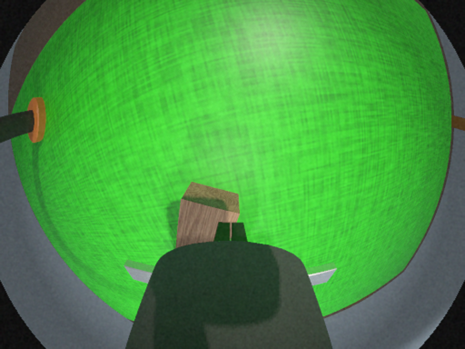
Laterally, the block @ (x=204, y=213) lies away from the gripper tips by 23 millimeters to the left.
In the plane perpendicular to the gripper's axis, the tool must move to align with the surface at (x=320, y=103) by 92 millimeters to the right and 100 millimeters up.
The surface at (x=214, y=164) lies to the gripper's left.
